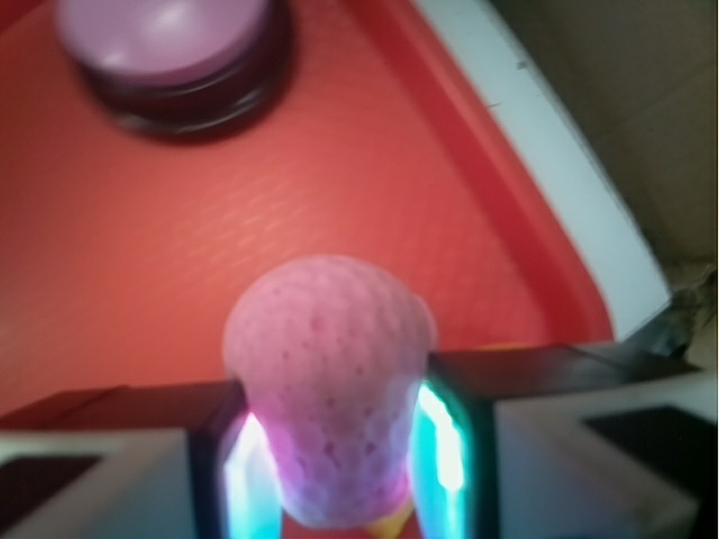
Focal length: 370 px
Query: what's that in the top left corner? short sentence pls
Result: It's a round, smooth purple-pink piece sitting on a dark base.
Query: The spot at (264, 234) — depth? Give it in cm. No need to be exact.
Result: I'd estimate 14 centimetres.
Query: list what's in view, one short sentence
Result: A pink dotted object between gripper fingers, a round purple-pink item with a dark base, a red surface with a white edge, and something brown beyond it.
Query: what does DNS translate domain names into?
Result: IP addresses
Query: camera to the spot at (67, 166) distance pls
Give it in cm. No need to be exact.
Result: The spot at (67, 166) sits about 14 centimetres away.
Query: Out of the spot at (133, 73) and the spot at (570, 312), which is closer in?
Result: It's the spot at (133, 73).
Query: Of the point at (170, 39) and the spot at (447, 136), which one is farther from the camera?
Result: I'd go with the spot at (447, 136).
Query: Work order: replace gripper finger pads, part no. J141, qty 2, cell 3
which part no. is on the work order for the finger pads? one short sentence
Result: The part number is J141.
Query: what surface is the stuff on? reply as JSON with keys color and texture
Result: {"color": "red", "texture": "lightly patterned"}
